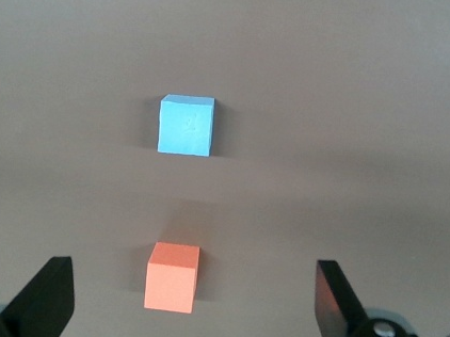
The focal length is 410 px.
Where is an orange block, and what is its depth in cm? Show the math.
Position in the image: (174, 261)
Opposite edges: (167, 310), (175, 245)
Apparent size = sqrt((175 - 167)^2 + (310 - 245)^2) = 65 px
Physical size: about 8.1 cm
Distance = focal length * physical size / apparent size = 410 * 8.1 / 65 = 51.1 cm
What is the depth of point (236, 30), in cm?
51.3
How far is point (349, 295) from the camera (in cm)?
12.3
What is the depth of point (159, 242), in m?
0.57
